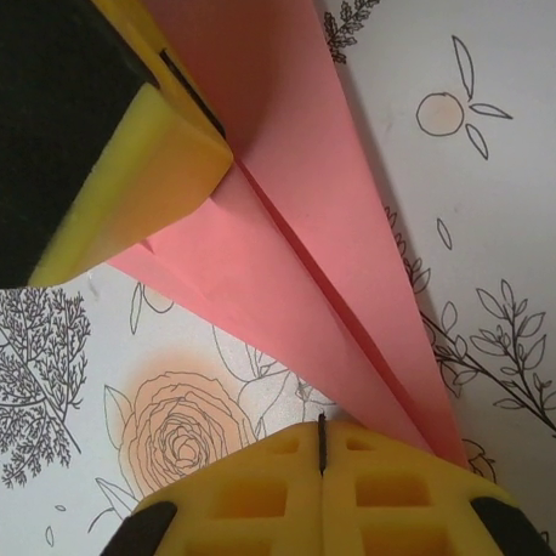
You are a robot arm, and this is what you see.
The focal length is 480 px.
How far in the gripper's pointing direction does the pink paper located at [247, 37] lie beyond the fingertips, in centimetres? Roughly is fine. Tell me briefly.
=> I'd say 4 cm.
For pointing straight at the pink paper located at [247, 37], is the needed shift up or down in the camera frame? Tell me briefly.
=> In the picture, up.
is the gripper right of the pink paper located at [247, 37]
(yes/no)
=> yes
